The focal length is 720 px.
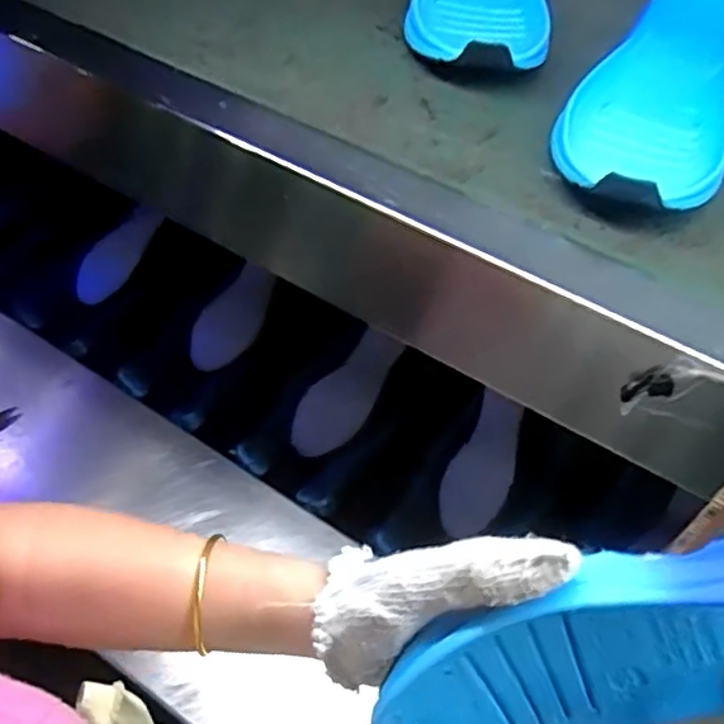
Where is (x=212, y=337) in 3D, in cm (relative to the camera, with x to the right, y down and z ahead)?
(-19.4, -2.9, 91.2)

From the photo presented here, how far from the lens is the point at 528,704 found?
315 mm

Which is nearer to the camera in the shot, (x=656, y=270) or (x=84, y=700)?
(x=84, y=700)

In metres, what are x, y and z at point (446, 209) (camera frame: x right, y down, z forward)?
(0.045, -0.083, 0.420)

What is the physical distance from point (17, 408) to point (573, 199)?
65.8 centimetres

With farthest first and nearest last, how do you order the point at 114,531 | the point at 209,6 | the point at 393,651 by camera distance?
the point at 209,6 → the point at 114,531 → the point at 393,651

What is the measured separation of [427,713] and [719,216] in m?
0.314

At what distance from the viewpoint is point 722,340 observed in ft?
1.244

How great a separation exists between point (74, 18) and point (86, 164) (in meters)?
0.104

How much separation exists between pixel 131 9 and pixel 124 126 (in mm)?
117

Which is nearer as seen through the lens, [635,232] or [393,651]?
[393,651]

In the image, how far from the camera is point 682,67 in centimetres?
49.2

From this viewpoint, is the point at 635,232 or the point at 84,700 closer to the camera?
the point at 84,700

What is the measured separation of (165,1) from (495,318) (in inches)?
17.43

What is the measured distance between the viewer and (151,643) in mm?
353

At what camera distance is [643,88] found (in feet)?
1.581

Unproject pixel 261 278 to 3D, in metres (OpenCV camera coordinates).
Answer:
(-0.132, -0.104, 0.924)

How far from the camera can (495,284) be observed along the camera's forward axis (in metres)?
0.780

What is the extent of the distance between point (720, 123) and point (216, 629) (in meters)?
0.411

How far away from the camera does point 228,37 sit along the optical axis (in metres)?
0.540

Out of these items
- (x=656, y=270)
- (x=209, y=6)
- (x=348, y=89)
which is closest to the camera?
(x=656, y=270)

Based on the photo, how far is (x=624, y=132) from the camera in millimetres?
455

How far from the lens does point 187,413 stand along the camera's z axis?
34.48 inches
